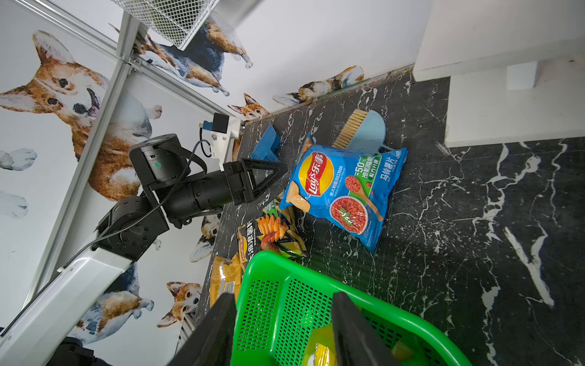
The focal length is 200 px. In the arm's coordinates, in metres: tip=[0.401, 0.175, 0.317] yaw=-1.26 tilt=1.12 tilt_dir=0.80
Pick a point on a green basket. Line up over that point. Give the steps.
Green basket: pixel (395, 310)
Where the gripper would land: (432, 298)
Gap right in the picture ~ -0.020 m
Gap up in the picture ~ -0.011 m
Picture right, in the arm's axes = (cos(yaw), sin(yaw)) = (cos(-1.26), sin(-1.26)) = (0.306, -0.952)
Picture up, in the arm's axes = (-sin(yaw), cos(yaw)) = (0.952, 0.306)
Move = gap right * picture right + gap up * picture up = -0.020 * (0.306, -0.952) + (-0.011) * (0.952, 0.306) = (-0.017, 0.016) m
Target = tip + move = (0.401, 0.175) + (-0.017, 0.016) = (0.384, 0.191) m
Distance to move = sqrt((-0.017)**2 + 0.016**2) = 0.023 m
Lined up before the move (within 0.02 m)? 0.023 >= 0.02, so no
